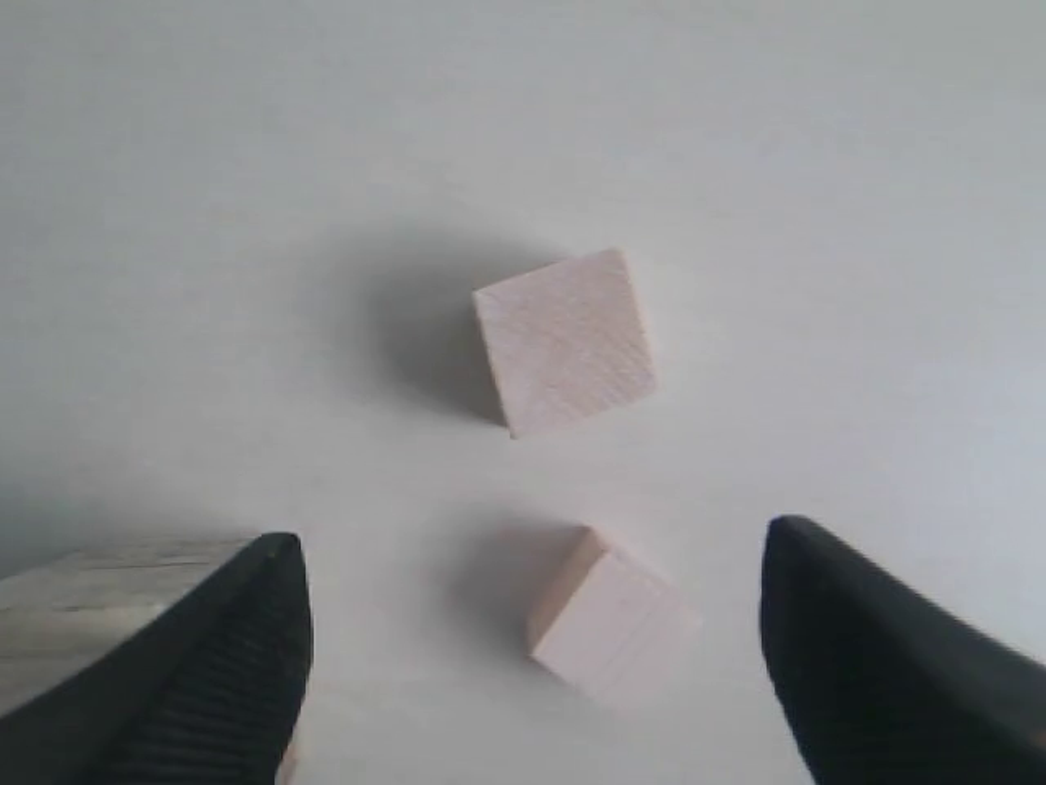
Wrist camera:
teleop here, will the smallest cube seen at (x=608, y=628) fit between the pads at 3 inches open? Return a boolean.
true
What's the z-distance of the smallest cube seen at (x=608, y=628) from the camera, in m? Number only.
0.254
